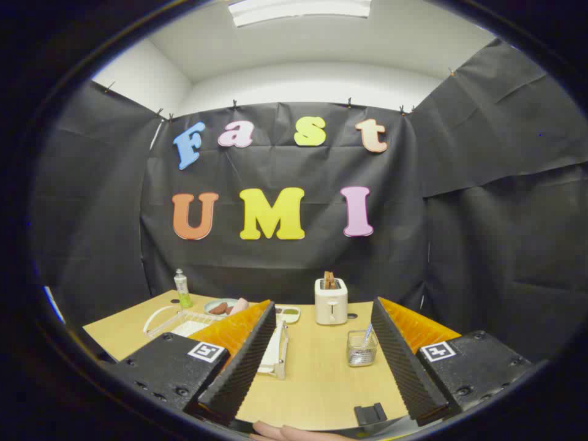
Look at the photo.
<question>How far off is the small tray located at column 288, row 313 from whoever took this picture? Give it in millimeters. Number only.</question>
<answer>736</answer>
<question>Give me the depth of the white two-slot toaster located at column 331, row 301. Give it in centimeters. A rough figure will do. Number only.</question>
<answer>64</answer>
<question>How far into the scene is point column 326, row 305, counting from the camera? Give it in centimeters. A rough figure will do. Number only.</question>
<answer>65</answer>
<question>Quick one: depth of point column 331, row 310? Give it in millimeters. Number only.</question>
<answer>639</answer>
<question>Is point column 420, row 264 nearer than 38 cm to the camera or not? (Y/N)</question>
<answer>N.</answer>
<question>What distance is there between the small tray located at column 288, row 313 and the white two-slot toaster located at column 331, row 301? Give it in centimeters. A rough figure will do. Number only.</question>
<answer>22</answer>
